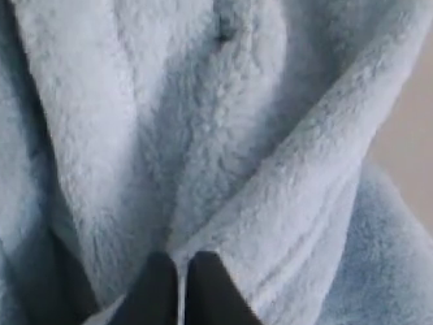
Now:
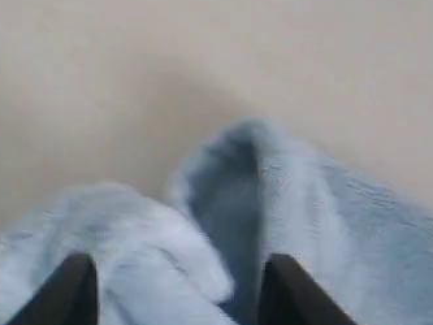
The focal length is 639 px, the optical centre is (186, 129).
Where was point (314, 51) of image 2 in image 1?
out of view
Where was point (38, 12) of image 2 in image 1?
out of view
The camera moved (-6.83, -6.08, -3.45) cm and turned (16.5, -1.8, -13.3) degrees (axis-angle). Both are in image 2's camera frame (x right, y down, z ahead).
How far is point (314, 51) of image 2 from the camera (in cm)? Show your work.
Same point in image 1: out of view, so can't triangulate
Estimated depth ≈ 33.0 cm
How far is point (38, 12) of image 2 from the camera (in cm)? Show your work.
Same point in image 1: out of view, so can't triangulate
Estimated depth ≈ 34.8 cm
